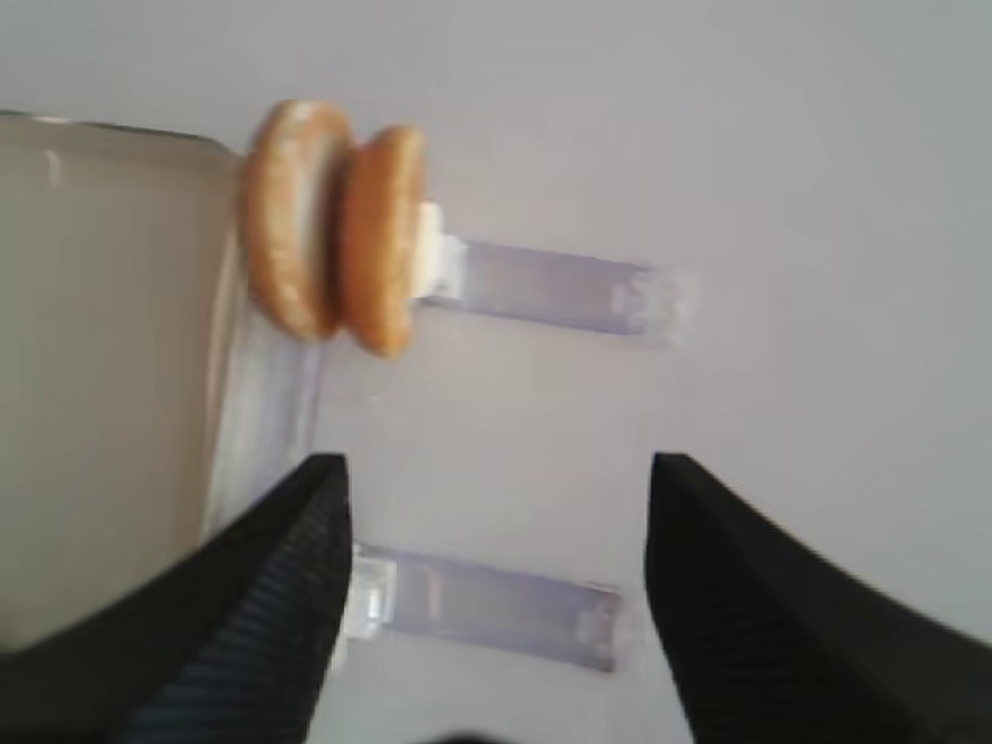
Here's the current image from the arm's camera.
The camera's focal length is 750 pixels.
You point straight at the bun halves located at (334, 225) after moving 6.2 cm left and 0.5 cm up.
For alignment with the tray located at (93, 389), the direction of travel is left.
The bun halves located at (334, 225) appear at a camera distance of 28.9 cm.
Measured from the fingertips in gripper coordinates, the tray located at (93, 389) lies 18.9 cm left, 8.2 cm down and 22.3 cm forward.
